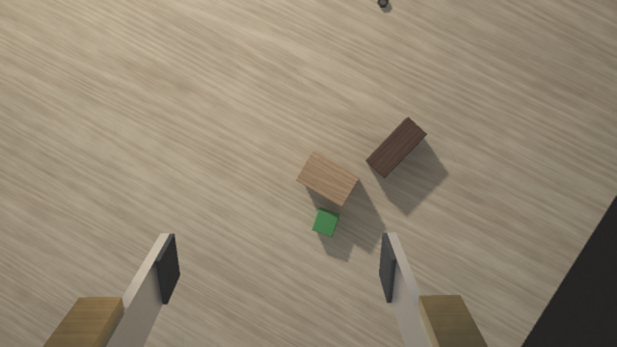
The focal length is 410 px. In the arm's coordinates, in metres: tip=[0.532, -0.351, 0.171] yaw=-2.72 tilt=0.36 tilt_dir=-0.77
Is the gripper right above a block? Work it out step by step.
Block: pixel (327, 178)
Where the gripper would land: (323, 195)
Offset right in the picture ≈ 0.007 m
Offset up in the picture ≈ 0.021 m
Picture right, in the arm's axes = (cos(yaw), sin(yaw)) = (cos(-2.72), sin(-2.72)) = (-0.912, -0.409)
Picture up, in the arm's axes = (-sin(yaw), cos(yaw)) = (0.409, -0.912)
Move = offset right × picture right + offset up × picture up = 0.007 × (-0.912, -0.409) + 0.021 × (0.409, -0.912) = (0.002, -0.022) m
New position = tip + move = (0.532, -0.351) + (0.002, -0.022) = (0.534, -0.373) m
Distance to move = √(0.002² + (-0.022)²) = 0.022 m
Lined up (within 0.02 m)? 0.022 ≥ 0.02, so no
